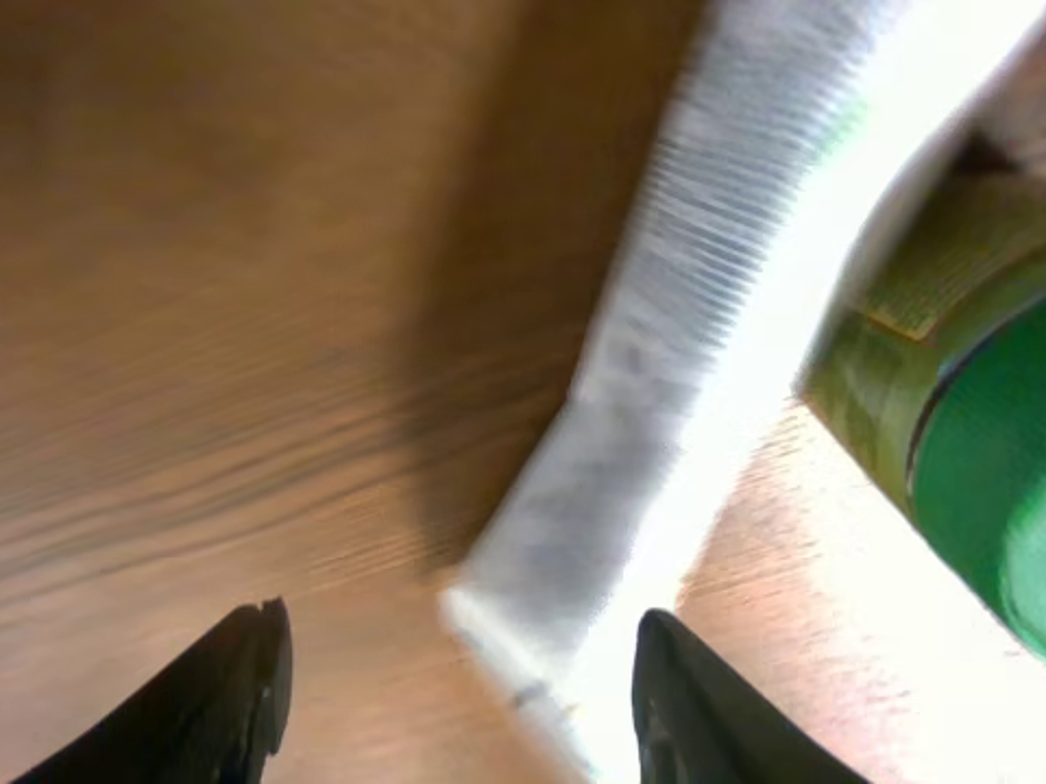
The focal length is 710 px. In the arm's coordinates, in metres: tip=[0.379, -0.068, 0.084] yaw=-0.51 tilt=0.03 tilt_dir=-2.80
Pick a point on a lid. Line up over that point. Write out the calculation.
Lid: at (1031, 447)
Spot straight below the gripper: (452, 363)
Error right in the image ~ 0.081 m
Error up in the image ~ 0.023 m (measured in the arm's xy plane; from this camera angle, the point appears below the landing spot)
Image right, in the arm's axes = (cos(yaw), sin(yaw)) = (cos(-0.51), sin(-0.51)) = (0.873, -0.488)
Image up, in the arm's axes = (-sin(yaw), cos(yaw)) = (0.488, 0.873)
Move = error right * image right + error up * image up = 0.081 * (0.873, -0.488) + 0.023 * (0.488, 0.873) = (0.082, -0.019) m
Target = tip + move = (0.379, -0.068) + (0.082, -0.019) = (0.461, -0.087) m
Length of the move = sqrt(0.082**2 + (-0.019)**2) = 0.084 m
Already lined up (within 0.02 m)? 0.084 >= 0.02, so no
